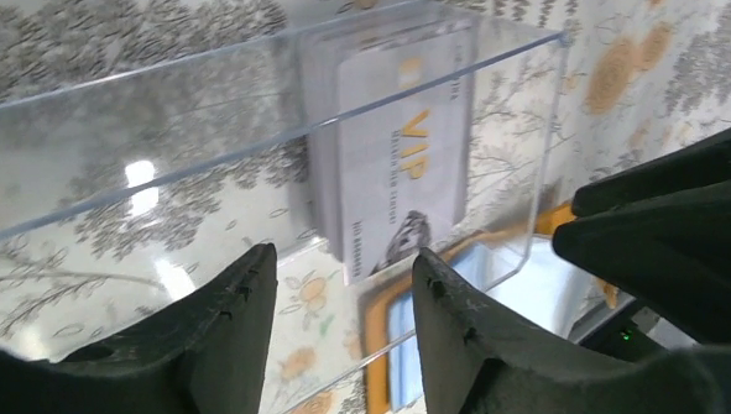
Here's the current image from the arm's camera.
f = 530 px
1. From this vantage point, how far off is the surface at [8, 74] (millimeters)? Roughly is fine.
The estimated depth of the surface at [8, 74] from the camera is 130 millimetres.
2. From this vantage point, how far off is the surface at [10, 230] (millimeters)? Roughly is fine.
The estimated depth of the surface at [10, 230] from the camera is 145 millimetres.
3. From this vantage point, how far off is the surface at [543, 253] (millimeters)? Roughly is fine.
The estimated depth of the surface at [543, 253] from the camera is 307 millimetres.
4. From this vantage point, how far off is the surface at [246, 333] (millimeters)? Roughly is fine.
The estimated depth of the surface at [246, 333] from the camera is 110 millimetres.
